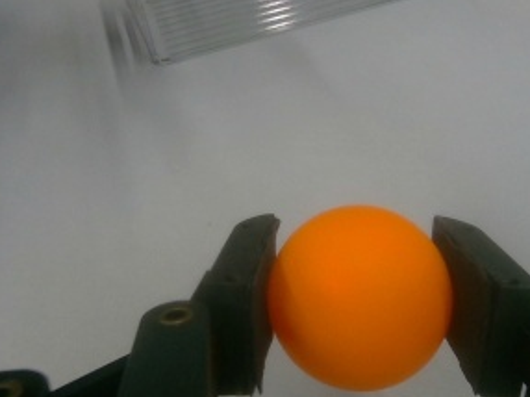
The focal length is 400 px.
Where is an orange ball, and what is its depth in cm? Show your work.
Location: (358, 286)
Edge pixels: (295, 233), (424, 363)
Span in the image = √((424 - 295)² + (363 - 233)²) = 183 px
True span ≈ 3.7 cm
Depth = focal length × true span / span in the image = 400 × 3.7 / 183 = 8.1 cm
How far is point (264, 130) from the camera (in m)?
0.235
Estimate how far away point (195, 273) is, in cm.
18.3
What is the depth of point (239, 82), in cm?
26.1
